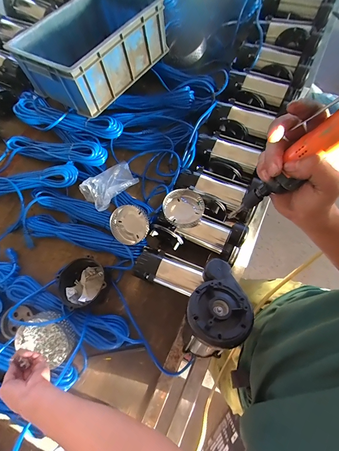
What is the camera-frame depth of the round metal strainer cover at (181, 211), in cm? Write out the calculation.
Edge pixels: (162, 208), (204, 208)
Actual size across the view ≈ 11.2 cm
Apparent size = 204 − 162 = 42 px
Focal length ≈ 240 px
Distance from the camera = focal length × actual size ÷ apparent size = 240 × 11.2 ÷ 42 = 64.0 cm
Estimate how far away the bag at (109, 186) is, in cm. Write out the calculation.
Edge pixels: (85, 199), (129, 168)
Actual size across the view ≈ 15.9 cm
Apparent size = √((129 − 85)² + (199 − 168)²) = 54 px
Distance from the camera = focal length × actual size ÷ apparent size = 240 × 15.9 ÷ 54 = 70.7 cm
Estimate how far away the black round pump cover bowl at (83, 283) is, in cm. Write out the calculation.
Edge pixels: (57, 283), (110, 283)
Actual size across the view ≈ 14.3 cm
Apparent size = 110 − 57 = 53 px
Distance from the camera = focal length × actual size ÷ apparent size = 240 × 14.3 ÷ 53 = 64.8 cm
